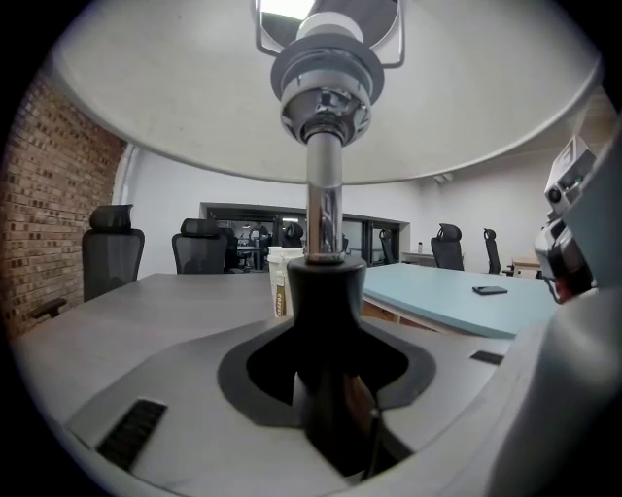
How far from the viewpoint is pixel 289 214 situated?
1970 mm

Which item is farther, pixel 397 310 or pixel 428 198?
pixel 428 198

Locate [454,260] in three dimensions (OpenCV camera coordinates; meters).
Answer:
(1.171, 0.157, 1.051)

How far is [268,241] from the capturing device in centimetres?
194.8

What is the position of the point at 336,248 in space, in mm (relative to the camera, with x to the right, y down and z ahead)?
(6, 2, 70)

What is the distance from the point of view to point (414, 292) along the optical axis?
0.529m

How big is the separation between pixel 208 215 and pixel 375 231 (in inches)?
107.73

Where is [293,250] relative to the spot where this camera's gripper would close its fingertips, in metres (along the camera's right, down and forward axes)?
(-0.072, -0.037, 0.207)

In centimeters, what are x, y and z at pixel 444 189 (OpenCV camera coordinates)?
(271.2, -120.2, 262.4)

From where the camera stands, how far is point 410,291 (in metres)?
0.546

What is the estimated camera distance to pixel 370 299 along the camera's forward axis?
60.8 cm

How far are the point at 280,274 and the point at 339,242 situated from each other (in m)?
0.254

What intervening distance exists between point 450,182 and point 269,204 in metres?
3.659

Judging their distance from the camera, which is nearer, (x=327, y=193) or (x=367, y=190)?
(x=327, y=193)

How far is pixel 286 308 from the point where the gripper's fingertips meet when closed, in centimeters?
22.5

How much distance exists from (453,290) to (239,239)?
2124 millimetres

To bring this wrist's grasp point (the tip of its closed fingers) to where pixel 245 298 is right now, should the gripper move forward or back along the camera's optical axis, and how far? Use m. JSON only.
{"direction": "forward", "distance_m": 0.362}

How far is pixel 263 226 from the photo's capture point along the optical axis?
1.904 m

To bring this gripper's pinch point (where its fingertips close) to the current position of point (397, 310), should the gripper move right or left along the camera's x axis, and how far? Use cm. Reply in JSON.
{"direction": "right", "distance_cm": 26.7}

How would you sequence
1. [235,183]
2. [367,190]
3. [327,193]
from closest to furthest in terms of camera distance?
[327,193] < [235,183] < [367,190]

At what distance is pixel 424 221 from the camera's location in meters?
3.009

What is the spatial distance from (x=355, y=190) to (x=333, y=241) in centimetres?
229.3

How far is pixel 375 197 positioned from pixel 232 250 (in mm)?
2336

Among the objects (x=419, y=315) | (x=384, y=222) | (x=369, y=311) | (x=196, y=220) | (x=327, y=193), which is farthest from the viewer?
(x=384, y=222)

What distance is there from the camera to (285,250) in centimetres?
31.2

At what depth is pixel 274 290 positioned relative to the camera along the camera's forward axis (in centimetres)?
31.1
